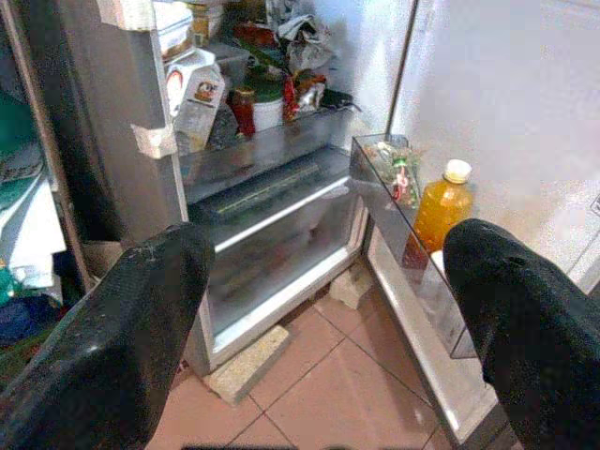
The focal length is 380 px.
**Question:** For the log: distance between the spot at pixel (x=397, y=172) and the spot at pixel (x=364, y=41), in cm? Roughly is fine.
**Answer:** About 30 cm.

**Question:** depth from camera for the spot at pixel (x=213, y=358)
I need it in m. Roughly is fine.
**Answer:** About 0.79 m.

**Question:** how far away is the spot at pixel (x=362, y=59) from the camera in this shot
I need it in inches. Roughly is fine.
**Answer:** About 32 in.

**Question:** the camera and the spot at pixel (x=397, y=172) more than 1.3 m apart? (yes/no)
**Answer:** No.

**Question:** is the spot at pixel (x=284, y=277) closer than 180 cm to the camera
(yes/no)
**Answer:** Yes.

